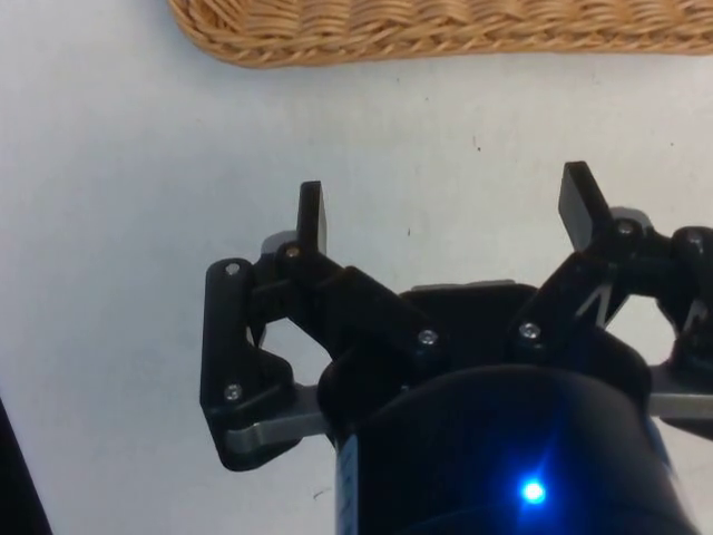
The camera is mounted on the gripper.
So how far is the surface at (216, 472) from the surface at (507, 190) in cm? Number only. 32.0
What distance is the surface at (320, 38) from the camera at in cm? Number only. 31.3
Which one is closer to the lens, the surface at (216, 472) or the surface at (555, 226), in this image? surface at (555, 226)
Say the depth of the surface at (220, 114). [cm] Number only. 39.5
